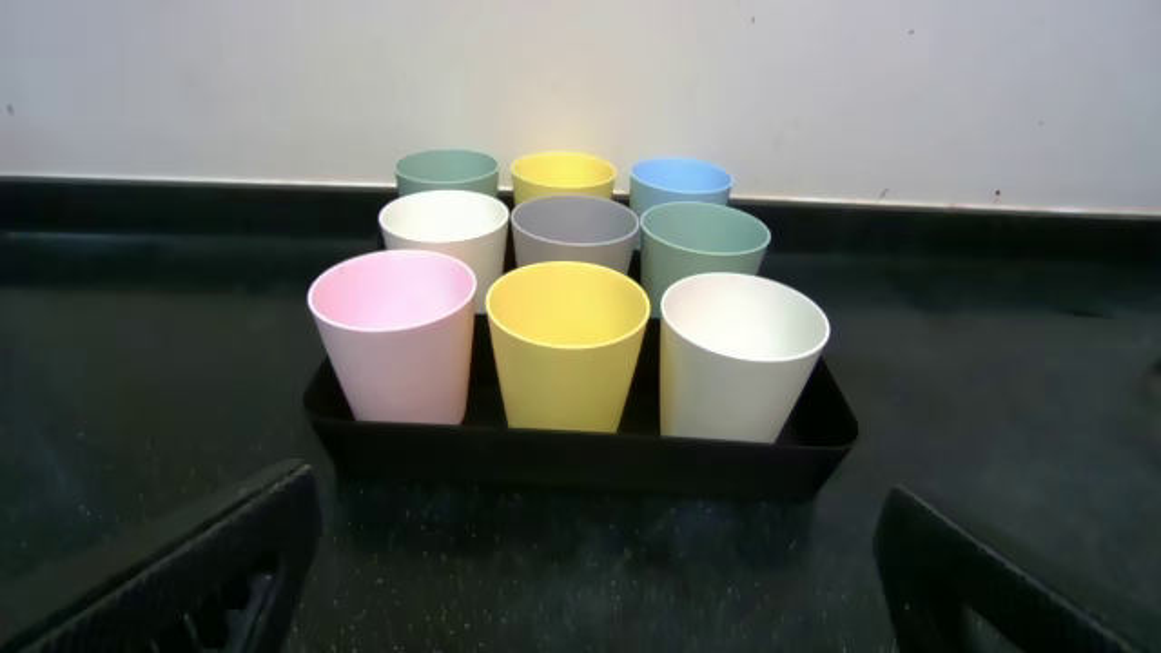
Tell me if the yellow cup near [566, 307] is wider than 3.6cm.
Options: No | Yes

Yes

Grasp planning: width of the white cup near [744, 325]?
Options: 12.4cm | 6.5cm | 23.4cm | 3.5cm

6.5cm

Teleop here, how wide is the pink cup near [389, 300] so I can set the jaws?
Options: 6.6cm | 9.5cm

6.6cm

